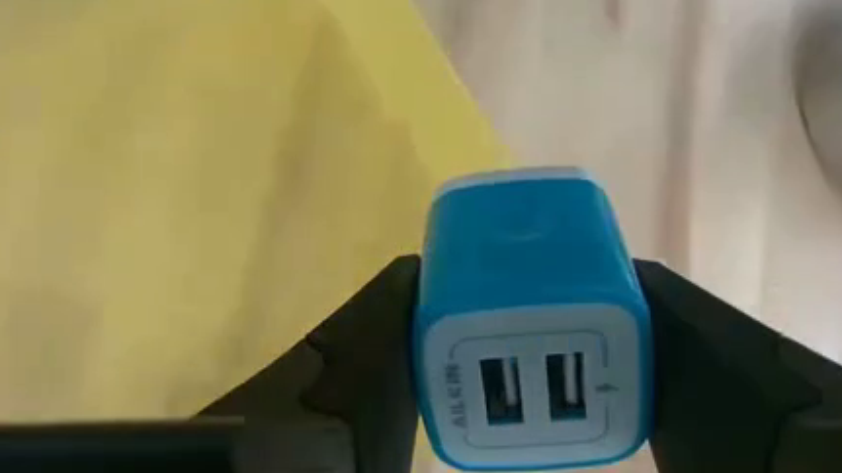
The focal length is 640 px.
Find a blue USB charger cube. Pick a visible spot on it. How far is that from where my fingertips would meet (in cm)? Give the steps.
Where the fingertips would meet: at (538, 295), depth ≈ 10.9 cm
Blue USB charger cube: at (530, 321), depth ≈ 8.0 cm
Forward = object depth - fingertip depth = 8.0 - 10.9 = -2.9 cm
Right of the fingertips ≈ -0.4 cm
Down from the fingertips ≈ -0.2 cm
Distance = sqrt(forward^2 + right^2 + down^2) = sqrt((-2.9)^2 + (-0.4)^2 + (-0.2)^2) = 2.9 cm
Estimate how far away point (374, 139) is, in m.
0.262
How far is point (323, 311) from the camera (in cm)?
24.4
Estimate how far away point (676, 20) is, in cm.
30.7
